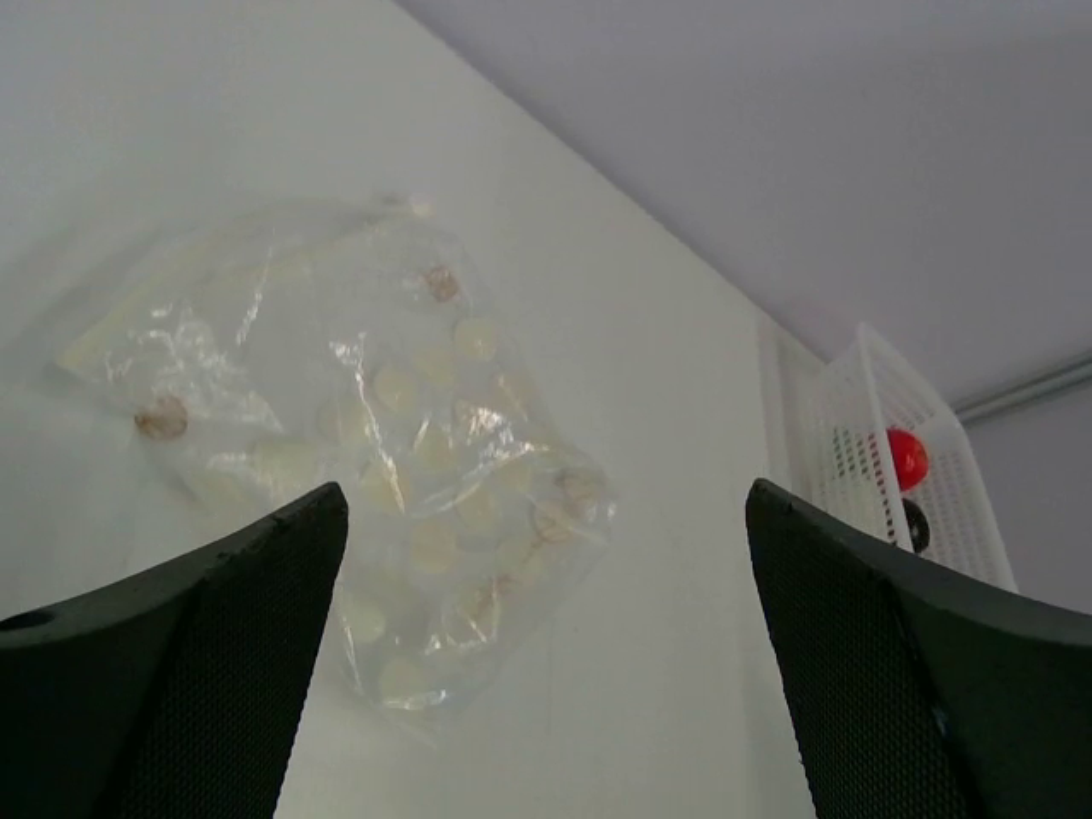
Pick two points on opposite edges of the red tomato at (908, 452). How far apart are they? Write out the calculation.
Physical size ≈ 6.1 cm
Edge pixels: (904, 432), (916, 484)
Apparent size = √((916 - 904)² + (484 - 432)²) = 53 px
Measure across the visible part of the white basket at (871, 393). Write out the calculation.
Physical size ≈ 30.7 cm
Edge pixels: (814, 387), (1015, 587)
Apparent size = √((1015 - 814)² + (587 - 387)²) = 284 px
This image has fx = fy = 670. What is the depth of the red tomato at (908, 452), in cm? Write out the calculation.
Distance from the camera = focal length · physical size / apparent size = 670 · 6.1 / 53 = 77.1 cm
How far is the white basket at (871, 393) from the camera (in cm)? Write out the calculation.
Distance from the camera = focal length · physical size / apparent size = 670 · 30.7 / 284 = 72.4 cm
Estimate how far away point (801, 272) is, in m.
0.76
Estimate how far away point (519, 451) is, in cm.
43.6
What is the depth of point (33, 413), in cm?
26.2
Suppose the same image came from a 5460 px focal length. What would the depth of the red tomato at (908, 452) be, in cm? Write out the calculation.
Distance from the camera = focal length · physical size / apparent size = 5460 · 6.1 / 53 = 628.4 cm
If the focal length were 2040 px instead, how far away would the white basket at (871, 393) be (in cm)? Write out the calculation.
Distance from the camera = focal length · physical size / apparent size = 2040 · 30.7 / 284 = 220.5 cm
